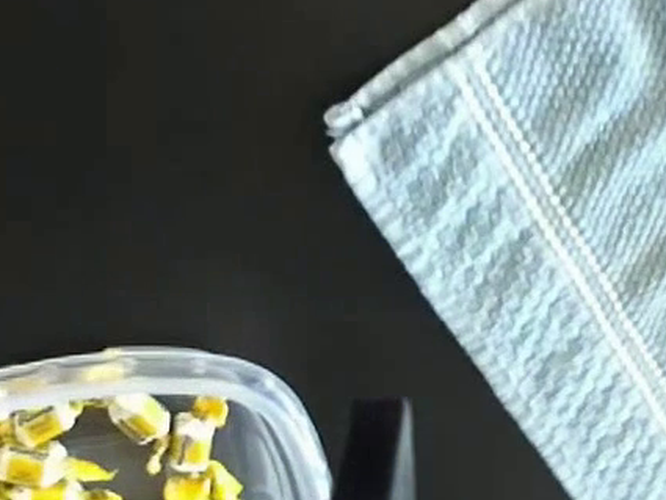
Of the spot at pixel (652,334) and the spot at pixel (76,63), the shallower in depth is the spot at pixel (76,63).
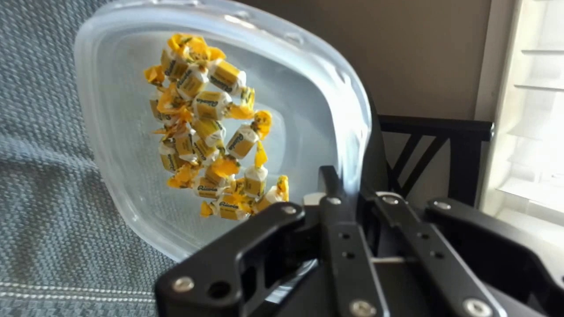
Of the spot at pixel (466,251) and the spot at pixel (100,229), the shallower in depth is the spot at pixel (466,251).
